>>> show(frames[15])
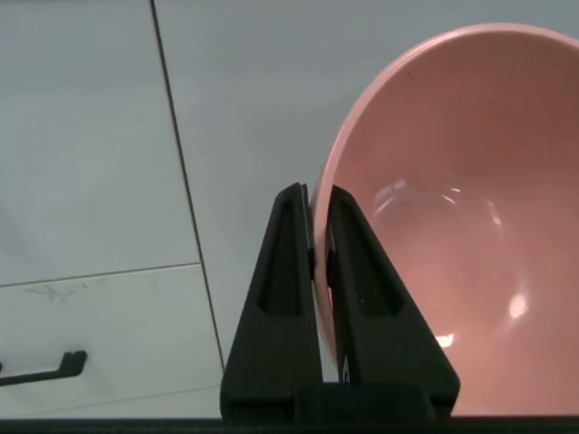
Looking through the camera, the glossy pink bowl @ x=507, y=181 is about 167 millimeters away.
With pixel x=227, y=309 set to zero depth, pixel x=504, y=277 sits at -212 millimeters.
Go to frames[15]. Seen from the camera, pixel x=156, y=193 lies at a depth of 292 millimeters.
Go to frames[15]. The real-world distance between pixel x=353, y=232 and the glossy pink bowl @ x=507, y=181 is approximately 103 millimeters.
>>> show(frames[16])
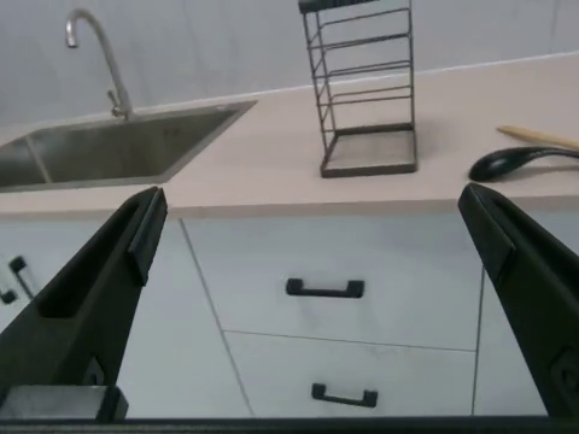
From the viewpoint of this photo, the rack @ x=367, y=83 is 924 millimeters away.
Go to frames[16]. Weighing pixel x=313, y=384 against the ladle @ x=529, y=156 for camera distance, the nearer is the ladle @ x=529, y=156.
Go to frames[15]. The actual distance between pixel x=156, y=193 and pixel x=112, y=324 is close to 161 millimeters.
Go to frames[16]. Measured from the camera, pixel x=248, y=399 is 698 millimeters away.
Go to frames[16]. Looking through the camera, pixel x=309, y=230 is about 479 millimeters away.
